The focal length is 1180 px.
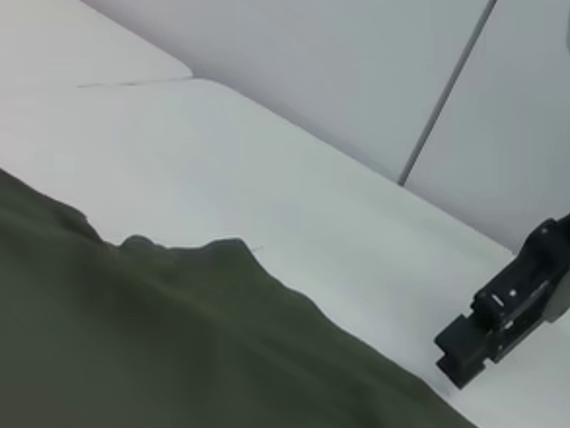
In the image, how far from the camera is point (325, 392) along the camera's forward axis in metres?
0.523

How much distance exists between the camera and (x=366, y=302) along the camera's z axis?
66.0 centimetres

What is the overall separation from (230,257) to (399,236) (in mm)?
209

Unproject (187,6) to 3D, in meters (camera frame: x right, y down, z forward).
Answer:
(-0.078, -0.167, 0.956)

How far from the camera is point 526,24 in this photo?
0.849m

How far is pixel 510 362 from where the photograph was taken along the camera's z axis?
26.41 inches

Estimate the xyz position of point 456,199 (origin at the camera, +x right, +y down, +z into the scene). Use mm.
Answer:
(130, -11, 894)

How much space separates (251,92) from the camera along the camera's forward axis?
94.6cm

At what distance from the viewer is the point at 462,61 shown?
2.865ft

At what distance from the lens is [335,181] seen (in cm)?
84.0

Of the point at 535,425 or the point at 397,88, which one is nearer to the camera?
the point at 535,425

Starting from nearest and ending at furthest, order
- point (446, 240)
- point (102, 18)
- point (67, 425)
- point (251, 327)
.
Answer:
point (67, 425) → point (251, 327) → point (446, 240) → point (102, 18)

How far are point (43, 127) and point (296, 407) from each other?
270 mm

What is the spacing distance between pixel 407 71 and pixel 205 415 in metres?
0.474

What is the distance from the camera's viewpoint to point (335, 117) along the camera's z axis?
922mm

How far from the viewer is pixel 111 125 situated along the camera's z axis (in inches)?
29.25

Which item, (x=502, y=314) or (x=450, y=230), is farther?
(x=450, y=230)

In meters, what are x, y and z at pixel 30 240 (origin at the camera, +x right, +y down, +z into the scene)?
(-0.114, 0.012, 0.541)

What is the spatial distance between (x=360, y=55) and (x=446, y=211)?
13.6cm

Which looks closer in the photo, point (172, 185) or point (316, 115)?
point (172, 185)

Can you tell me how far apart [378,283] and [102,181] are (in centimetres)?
17.1

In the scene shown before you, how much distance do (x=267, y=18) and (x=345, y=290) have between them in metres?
0.337

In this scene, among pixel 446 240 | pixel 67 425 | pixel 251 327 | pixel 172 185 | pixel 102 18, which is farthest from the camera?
pixel 102 18
